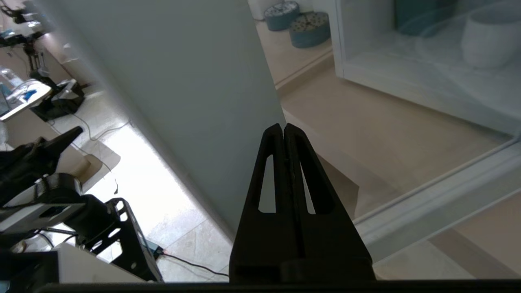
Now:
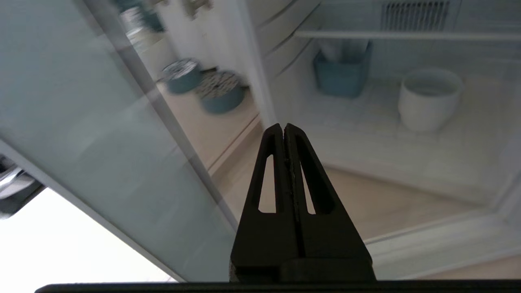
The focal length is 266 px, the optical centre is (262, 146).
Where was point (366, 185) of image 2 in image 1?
[411, 111]
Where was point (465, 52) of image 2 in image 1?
out of view
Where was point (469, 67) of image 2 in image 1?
out of view
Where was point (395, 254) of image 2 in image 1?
[412, 160]
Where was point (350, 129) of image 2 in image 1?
[412, 61]
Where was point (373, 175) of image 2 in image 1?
[419, 101]
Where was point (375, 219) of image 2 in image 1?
[407, 135]
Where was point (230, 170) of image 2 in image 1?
[300, 87]
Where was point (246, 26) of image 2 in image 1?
out of view
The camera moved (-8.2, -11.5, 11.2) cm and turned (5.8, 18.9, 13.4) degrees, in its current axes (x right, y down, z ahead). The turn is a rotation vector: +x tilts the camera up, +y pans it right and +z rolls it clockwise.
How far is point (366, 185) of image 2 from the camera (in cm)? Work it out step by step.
Same point in image 1: (411, 111)
Lens distortion: small
With the camera's turn undone = (411, 111) rotated by (-5.8, -18.9, -13.4) degrees = (303, 120)
Shift in y = 120 - 185 = -65 px
Pixels from centre = 120 - 146 = -26 px
Depth = (focal length * move down - pixels from centre * move ahead) / shift = (266 * (-11.5) - (-26) * 11.2) / (-65) = (-3059 - (-291.2)) / (-65) = -2767.8 / (-65) = 42.6 cm
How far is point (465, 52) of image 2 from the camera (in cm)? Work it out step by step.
Same point in image 1: out of view, so can't triangulate
Estimated depth ≈ 42.1 cm
